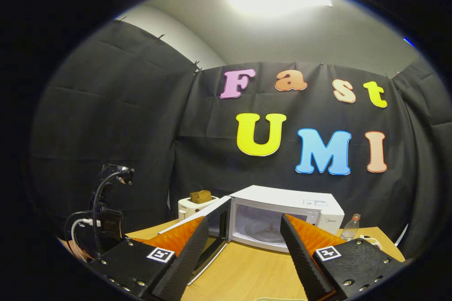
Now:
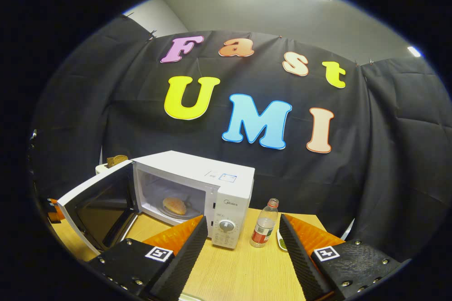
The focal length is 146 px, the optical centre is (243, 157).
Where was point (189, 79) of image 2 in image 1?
[257, 116]
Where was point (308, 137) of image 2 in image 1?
[368, 160]
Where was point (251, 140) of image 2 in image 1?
[321, 170]
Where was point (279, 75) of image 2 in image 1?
[333, 105]
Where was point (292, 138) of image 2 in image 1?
[354, 163]
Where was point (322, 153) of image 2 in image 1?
[380, 172]
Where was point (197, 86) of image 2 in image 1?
[266, 123]
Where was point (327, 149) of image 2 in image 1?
[384, 168]
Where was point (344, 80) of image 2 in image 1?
[385, 98]
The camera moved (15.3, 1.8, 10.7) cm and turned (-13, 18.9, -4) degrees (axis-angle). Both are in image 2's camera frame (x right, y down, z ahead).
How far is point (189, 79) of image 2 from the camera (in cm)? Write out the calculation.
Match in image 1: (257, 116)
Lens distortion: too large to triangulate
Depth by eye: about 74.7 cm
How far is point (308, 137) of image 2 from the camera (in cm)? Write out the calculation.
Match in image 1: (368, 160)
Lens distortion: too large to triangulate
Depth by eye: about 76.9 cm
